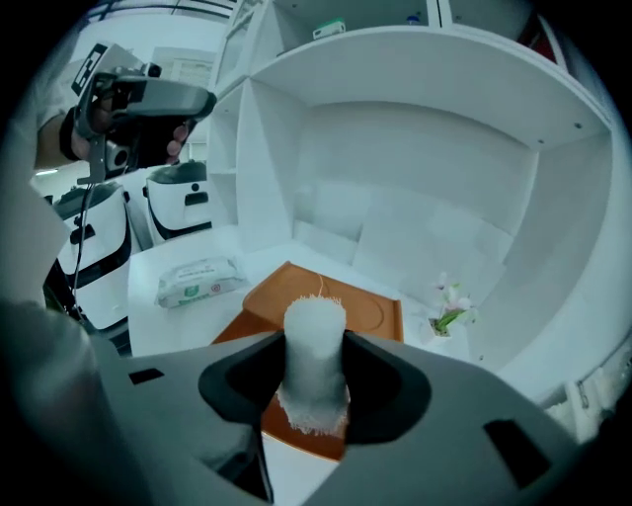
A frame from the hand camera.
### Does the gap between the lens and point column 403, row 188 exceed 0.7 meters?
Nope.

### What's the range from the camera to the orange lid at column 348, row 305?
Approximately 0.249 meters.

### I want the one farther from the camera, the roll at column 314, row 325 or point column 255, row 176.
Point column 255, row 176.

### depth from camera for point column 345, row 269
Approximately 0.487 meters.

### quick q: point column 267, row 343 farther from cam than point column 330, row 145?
Nope.

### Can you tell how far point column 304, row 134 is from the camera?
Approximately 0.442 meters.

